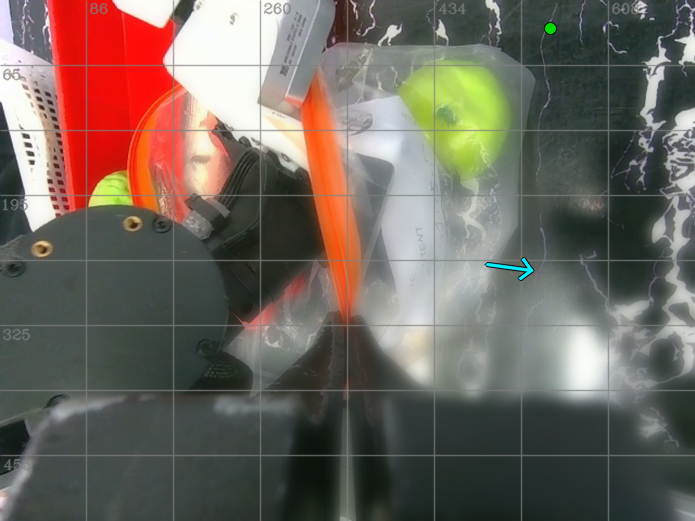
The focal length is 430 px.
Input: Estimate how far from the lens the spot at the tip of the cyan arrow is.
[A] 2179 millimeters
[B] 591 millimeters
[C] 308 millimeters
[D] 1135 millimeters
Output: [C]
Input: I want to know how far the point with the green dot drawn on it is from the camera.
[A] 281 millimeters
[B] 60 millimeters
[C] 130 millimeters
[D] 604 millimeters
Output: [A]
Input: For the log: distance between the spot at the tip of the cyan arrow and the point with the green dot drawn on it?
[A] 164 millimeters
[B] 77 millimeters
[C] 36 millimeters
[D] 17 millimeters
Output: [A]
